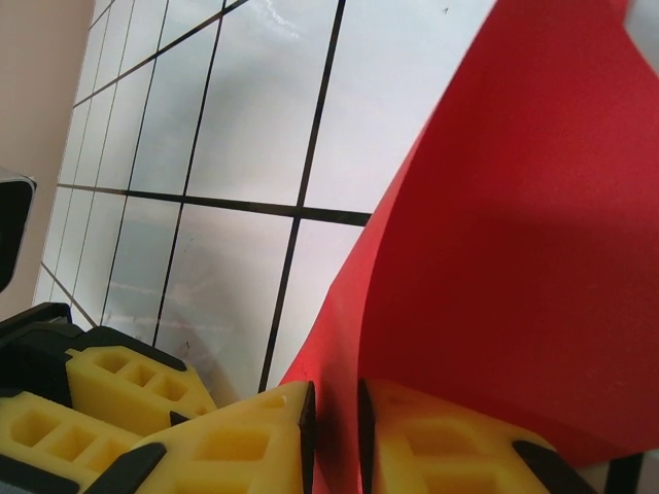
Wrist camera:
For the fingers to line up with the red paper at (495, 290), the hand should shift 3.1 centimeters right.
